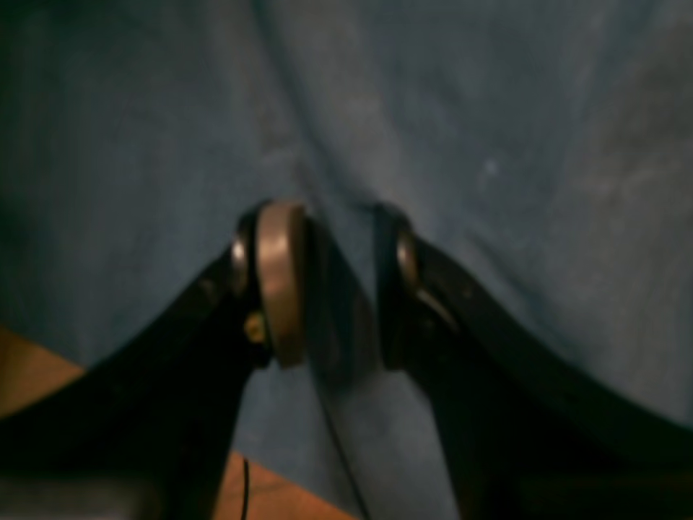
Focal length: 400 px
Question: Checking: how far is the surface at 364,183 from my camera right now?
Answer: 12.5 cm

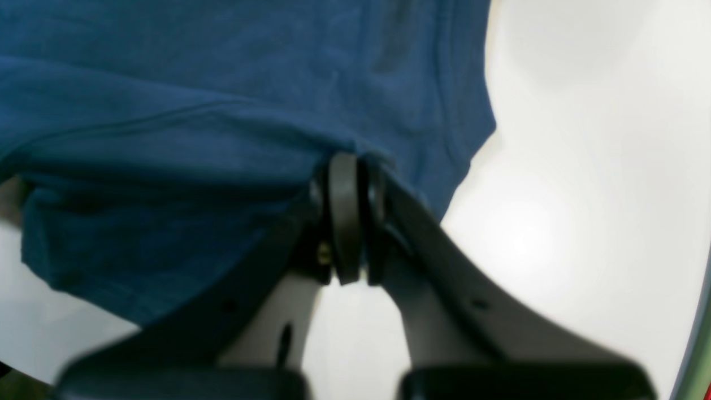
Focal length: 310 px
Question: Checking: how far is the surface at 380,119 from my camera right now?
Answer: 14.6 cm

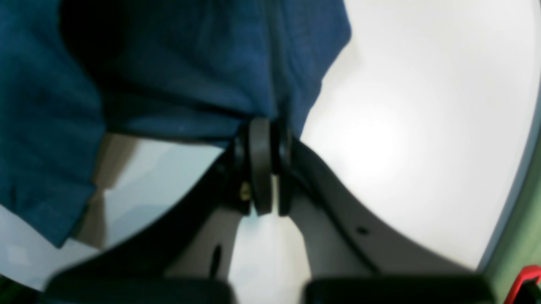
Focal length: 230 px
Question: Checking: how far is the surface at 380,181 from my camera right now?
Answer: 12.6 cm

